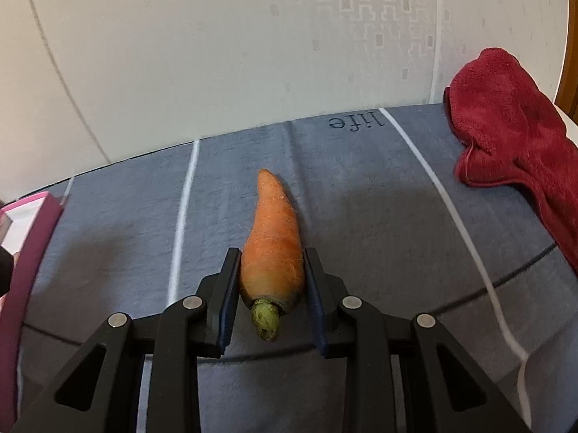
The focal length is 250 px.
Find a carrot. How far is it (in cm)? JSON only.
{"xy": [271, 262], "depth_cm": 10.2}
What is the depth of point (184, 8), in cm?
15.9
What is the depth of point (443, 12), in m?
0.159
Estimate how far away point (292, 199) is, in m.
0.172
